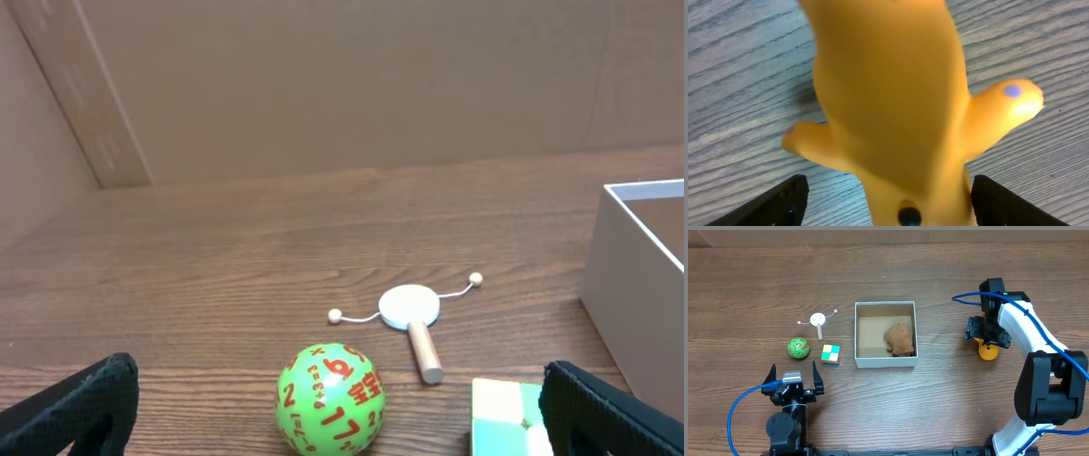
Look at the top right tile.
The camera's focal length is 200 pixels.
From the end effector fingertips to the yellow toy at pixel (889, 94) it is 4 centimetres.
